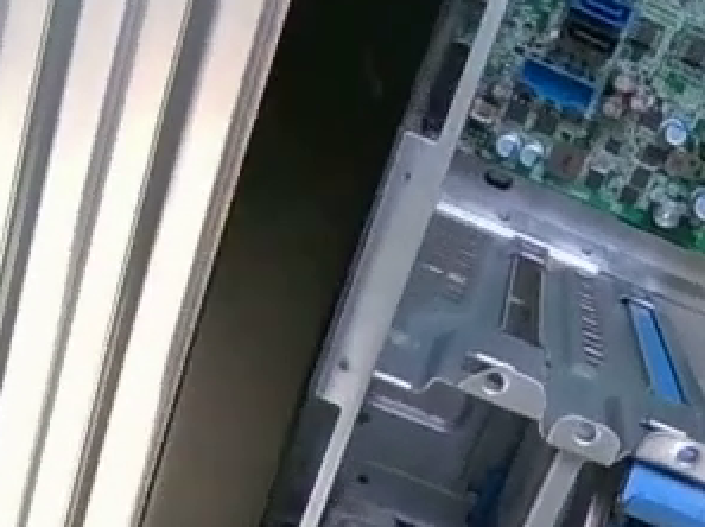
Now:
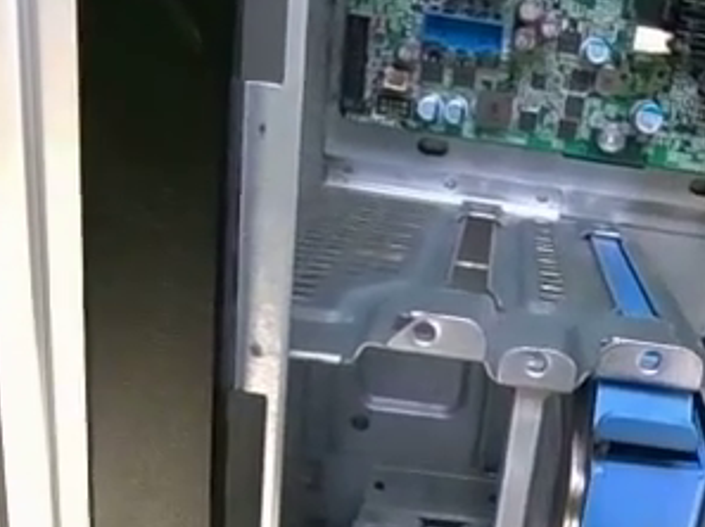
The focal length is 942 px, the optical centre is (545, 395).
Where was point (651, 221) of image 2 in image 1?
[681, 297]
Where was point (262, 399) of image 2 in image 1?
[336, 410]
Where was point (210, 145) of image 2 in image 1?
[361, 182]
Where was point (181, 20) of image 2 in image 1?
[368, 70]
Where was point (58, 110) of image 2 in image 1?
[151, 55]
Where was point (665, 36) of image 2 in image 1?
out of view
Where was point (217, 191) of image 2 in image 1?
[355, 223]
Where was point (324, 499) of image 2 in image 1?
hidden
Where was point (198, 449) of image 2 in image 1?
[269, 443]
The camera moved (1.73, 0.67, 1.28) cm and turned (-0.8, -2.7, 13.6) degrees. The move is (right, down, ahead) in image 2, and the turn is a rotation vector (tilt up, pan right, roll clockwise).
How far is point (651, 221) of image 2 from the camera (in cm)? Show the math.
Same point in image 1: (681, 297)
Lens distortion: small
Without the rotation = (681, 297) rotated by (0.8, 2.7, -13.6) degrees = (698, 248)
Disparity in x = 698 - 651 = 47 px
Pixels from centre = 698 - 545 = 153 px
Depth = (focal length × move right - pixels from centre × move ahead) / disparity = (942 × 1.73 - 153 × 1.28) / 47 = (1629.66 - 195.84) / 47 = 1433.82 / 47 = 30.5 cm
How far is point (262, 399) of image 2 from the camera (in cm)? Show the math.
Same point in image 1: (336, 410)
Lens distortion: small
Without the rotation = (336, 410) rotated by (0.8, 2.7, -13.6) degrees = (390, 440)
Disparity in x = 390 - 262 = 128 px
Pixels from centre = 390 - 545 = -155 px
Depth = (focal length × move right - pixels from centre × move ahead) / disparity = (942 × 1.73 - (-155) × 1.28) / 128 = (1629.66 - (-198.4)) / 128 = 1828.06 / 128 = 14.3 cm
